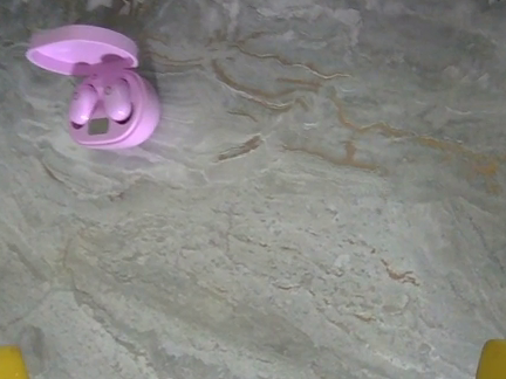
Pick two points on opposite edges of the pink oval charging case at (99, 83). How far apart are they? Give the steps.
Physical size ≈ 6.3 cm
Opposite edges: (67, 26), (134, 145)
Apparent size = √((134 - 67)² + (145 - 26)²) = 137 px
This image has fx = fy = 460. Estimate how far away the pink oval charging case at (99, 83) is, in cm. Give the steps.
Depth = focal length × physical size / apparent size = 460 × 6.3 / 137 = 21.2 cm
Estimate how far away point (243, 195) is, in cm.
21.1
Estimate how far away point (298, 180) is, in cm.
19.7
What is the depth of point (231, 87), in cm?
22.1
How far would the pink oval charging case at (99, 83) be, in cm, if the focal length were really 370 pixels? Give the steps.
Depth = focal length × physical size / apparent size = 370 × 6.3 / 137 = 17.0 cm
